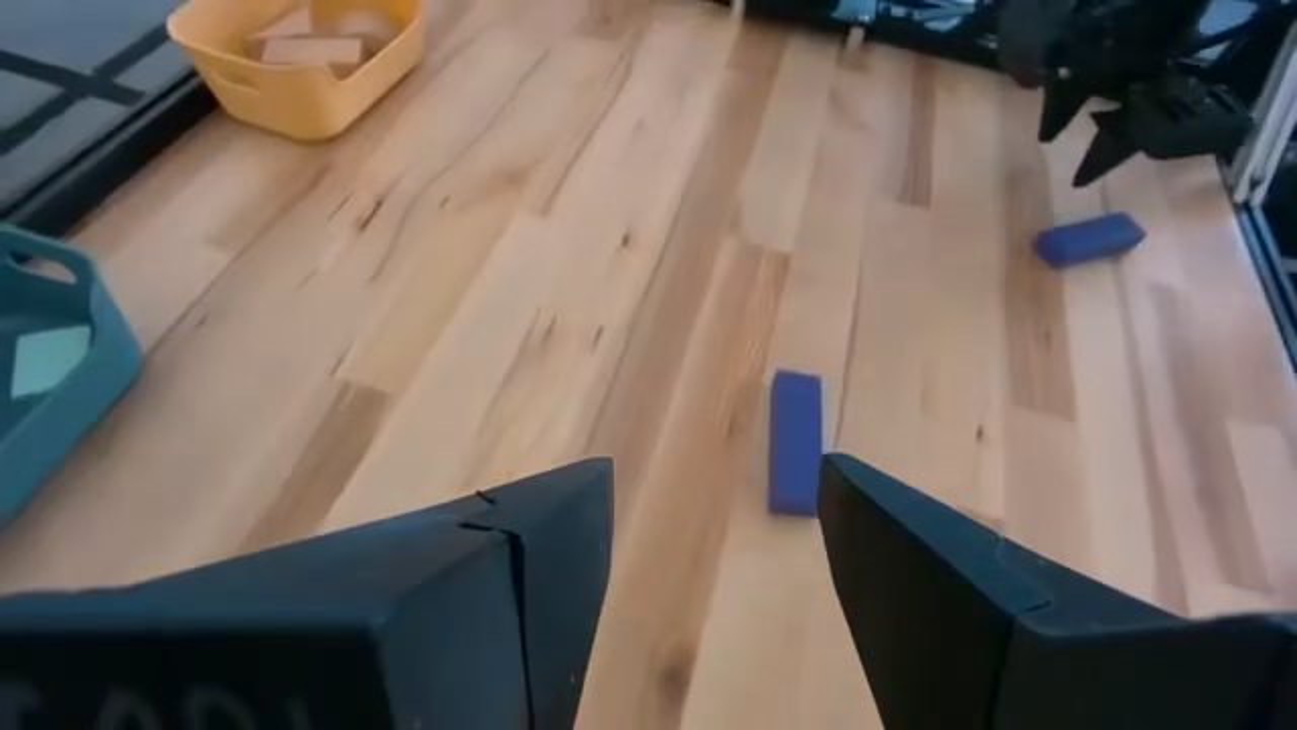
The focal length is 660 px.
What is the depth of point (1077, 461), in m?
0.355
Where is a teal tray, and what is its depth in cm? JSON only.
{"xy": [69, 347], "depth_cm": 30.6}
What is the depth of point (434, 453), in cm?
31.7
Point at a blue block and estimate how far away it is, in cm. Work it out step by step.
Position in the image: (795, 388)
Edge pixels: (771, 443), (821, 444)
Apparent size = sqrt((821 - 771)**2 + (444 - 443)**2) = 50 px
Real size ~ 2.6 cm
Distance = focal length * real size / apparent size = 660 * 2.6 / 50 = 34.3 cm
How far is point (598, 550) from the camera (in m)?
0.091
